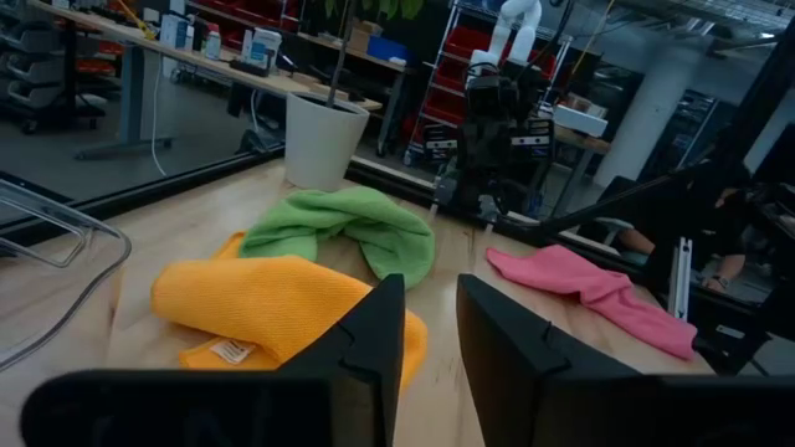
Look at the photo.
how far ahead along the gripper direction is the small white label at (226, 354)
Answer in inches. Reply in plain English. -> To be level with the small white label at (226, 354), the gripper must still advance 5.7 inches.
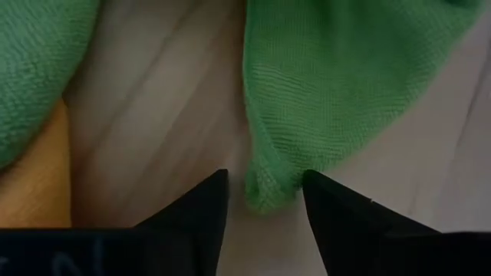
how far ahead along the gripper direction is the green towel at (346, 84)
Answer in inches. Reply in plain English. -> To be level with the green towel at (346, 84), the gripper must still advance 0.9 inches.
